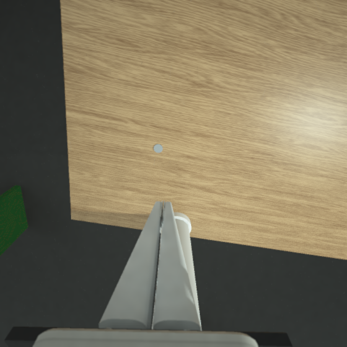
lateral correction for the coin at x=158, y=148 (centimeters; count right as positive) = -2.8
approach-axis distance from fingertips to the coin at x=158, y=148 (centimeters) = 25.4
